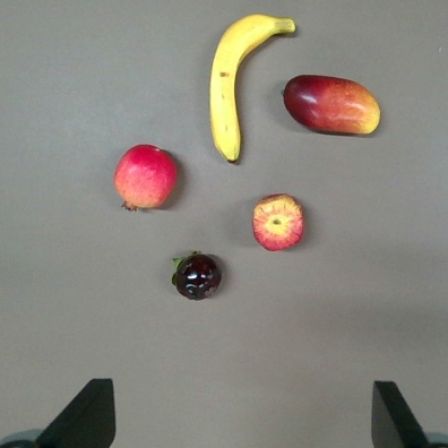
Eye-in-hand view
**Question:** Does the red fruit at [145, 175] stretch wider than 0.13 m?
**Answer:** No

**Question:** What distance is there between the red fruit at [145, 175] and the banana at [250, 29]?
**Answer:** About 0.220 m

